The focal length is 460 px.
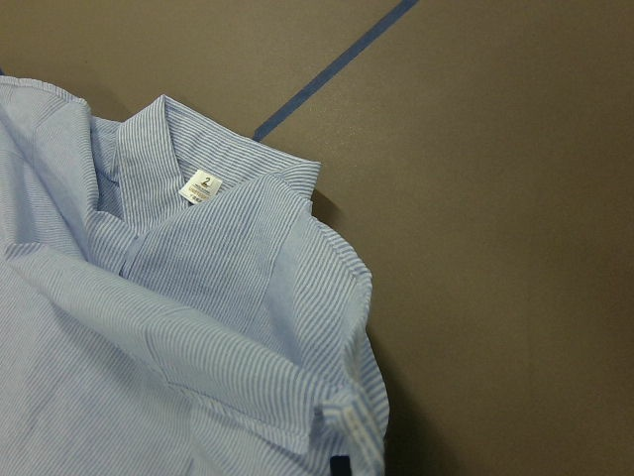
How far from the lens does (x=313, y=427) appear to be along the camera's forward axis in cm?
20.2

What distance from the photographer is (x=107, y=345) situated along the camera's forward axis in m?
0.289

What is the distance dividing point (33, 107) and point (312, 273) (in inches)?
11.01

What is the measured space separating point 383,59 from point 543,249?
17.0 centimetres

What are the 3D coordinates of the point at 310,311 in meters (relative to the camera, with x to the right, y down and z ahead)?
(-0.004, 0.038, 0.229)

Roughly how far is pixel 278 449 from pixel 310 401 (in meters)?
0.032

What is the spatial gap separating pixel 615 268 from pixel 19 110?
429 mm

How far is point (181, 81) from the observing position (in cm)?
36.9

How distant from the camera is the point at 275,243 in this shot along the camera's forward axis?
27.2cm

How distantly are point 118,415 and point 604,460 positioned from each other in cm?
26.9

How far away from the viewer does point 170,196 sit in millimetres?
312

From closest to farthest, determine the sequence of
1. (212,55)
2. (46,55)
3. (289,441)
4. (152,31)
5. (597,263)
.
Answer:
(289,441) < (597,263) < (212,55) < (152,31) < (46,55)

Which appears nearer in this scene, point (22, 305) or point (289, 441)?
point (289, 441)

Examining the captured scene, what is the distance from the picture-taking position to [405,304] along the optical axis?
0.882 ft

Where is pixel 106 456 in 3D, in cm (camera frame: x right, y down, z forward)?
(-12.7, 13.2, 27.4)

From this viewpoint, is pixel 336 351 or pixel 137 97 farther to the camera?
pixel 137 97

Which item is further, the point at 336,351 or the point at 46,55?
the point at 46,55

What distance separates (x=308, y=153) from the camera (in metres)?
0.317

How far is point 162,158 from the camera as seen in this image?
12.56 inches

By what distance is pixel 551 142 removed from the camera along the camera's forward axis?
0.279 m

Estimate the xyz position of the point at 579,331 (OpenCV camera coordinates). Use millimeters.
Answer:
(139, 51, 243)

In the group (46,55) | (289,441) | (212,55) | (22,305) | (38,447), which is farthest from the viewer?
(46,55)

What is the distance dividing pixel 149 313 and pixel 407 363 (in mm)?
143
